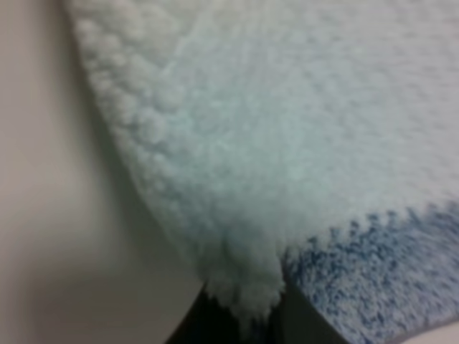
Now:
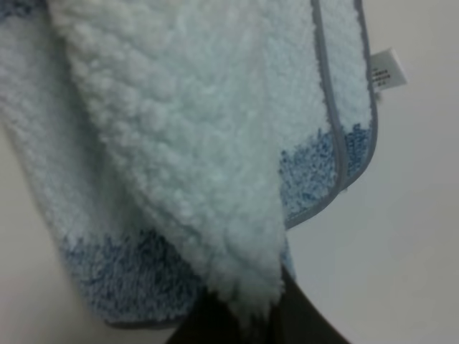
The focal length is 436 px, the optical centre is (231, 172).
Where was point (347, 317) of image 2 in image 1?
out of view
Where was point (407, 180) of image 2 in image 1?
out of view
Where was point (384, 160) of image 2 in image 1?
out of view
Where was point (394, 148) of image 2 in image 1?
out of view
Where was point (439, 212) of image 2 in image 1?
out of view
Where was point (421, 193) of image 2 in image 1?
out of view
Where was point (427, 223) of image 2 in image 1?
out of view
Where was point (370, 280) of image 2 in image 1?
out of view
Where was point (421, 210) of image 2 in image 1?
out of view
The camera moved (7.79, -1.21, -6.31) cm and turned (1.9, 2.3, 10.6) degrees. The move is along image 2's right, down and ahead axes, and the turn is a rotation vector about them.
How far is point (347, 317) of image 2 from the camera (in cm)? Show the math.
In image 1: out of view, so can't triangulate
Estimated depth ≈ 28.5 cm
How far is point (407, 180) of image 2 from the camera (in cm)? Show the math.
In image 1: out of view, so can't triangulate
Estimated depth ≈ 26.6 cm
